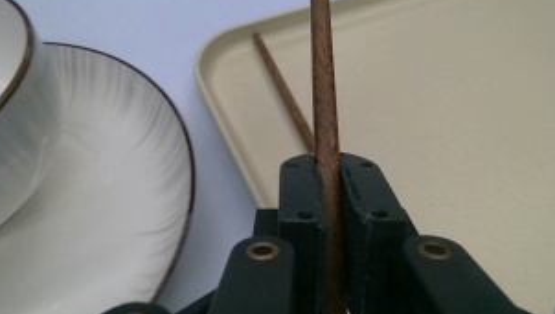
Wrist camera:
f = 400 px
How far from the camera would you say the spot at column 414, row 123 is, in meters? 0.207 meters.
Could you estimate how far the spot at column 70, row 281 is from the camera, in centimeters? 15.5 centimeters.
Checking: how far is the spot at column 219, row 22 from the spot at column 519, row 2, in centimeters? 20.4 centimeters.
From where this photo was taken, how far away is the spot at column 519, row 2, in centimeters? 27.1 centimeters.
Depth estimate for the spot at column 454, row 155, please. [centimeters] 19.5 centimeters.
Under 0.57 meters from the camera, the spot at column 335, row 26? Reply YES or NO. YES.
